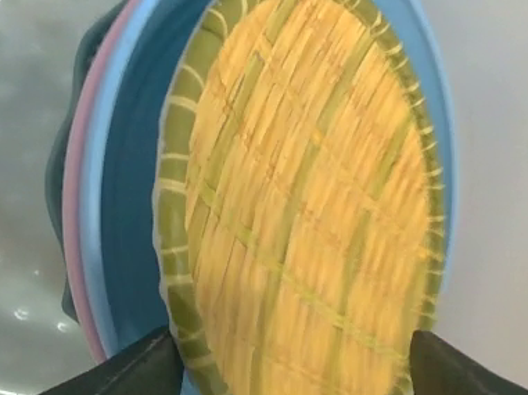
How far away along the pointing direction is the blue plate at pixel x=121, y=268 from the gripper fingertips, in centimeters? Something like 1.4cm.
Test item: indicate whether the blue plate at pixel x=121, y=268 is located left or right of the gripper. Left, as far as I can tell.
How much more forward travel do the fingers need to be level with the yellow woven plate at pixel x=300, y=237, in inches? Approx. 2.2in.
